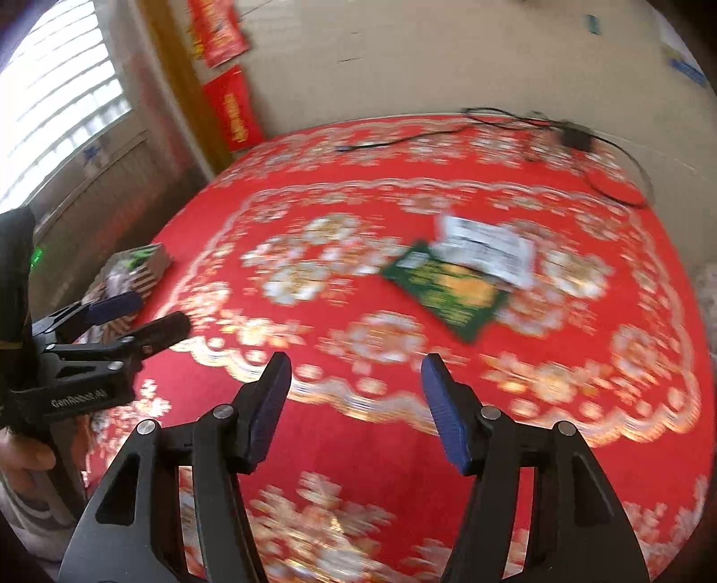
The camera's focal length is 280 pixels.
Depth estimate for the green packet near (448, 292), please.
~19.2 cm.
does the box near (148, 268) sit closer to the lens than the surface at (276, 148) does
Yes.
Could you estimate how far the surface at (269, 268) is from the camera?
~27.7 cm.
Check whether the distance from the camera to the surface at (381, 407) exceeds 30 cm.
No.
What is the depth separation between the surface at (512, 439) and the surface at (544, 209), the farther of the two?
~17.4 cm.
